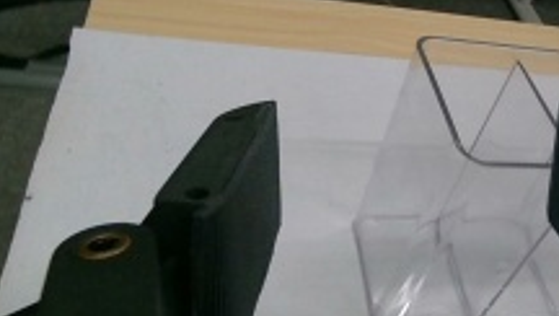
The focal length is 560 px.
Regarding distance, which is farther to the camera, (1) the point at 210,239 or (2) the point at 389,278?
(2) the point at 389,278

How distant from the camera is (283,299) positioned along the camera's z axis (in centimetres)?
23.1

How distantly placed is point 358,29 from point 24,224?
0.262 m

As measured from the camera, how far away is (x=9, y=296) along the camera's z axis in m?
0.221

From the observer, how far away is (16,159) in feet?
3.588

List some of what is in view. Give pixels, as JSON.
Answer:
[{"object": "organizer", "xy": [498, 239]}]

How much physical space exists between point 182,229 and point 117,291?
0.013 m

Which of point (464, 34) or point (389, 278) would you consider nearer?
point (389, 278)

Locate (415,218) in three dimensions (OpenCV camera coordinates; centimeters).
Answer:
(5.0, 2.2, 20.1)

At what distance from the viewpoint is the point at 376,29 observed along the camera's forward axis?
416 mm

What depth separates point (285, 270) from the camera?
240 mm

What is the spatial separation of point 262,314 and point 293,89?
5.49 inches

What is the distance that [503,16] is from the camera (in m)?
1.729

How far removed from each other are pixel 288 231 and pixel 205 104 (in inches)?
3.52

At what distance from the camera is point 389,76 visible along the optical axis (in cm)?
34.4

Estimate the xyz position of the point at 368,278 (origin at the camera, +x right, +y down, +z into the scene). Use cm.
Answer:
(3.9, 5.2, 24.0)

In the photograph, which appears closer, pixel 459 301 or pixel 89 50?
pixel 459 301

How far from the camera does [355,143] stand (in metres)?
0.299
